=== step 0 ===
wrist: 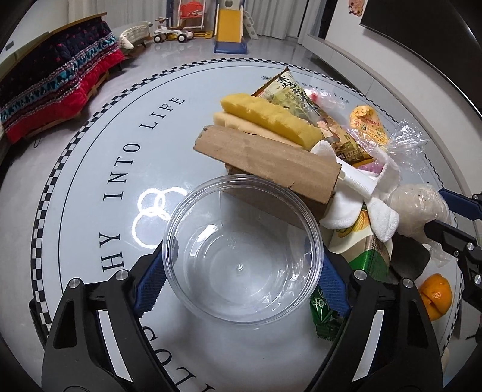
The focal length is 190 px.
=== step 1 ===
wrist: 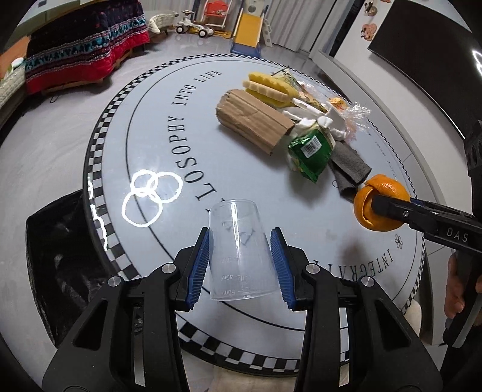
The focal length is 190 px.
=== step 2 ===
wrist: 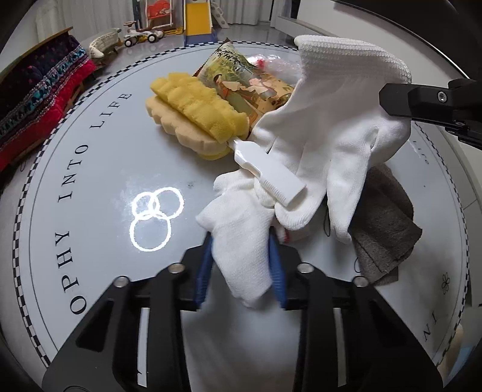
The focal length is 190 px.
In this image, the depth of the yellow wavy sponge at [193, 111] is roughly twelve centimetres.
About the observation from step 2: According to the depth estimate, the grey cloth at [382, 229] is eleven centimetres from the camera.
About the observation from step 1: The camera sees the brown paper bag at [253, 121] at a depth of twenty-three centimetres.
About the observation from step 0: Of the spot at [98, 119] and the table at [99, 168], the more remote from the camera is the spot at [98, 119].
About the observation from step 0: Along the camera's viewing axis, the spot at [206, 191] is eleven centimetres out.
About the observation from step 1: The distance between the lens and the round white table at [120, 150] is twenty centimetres.
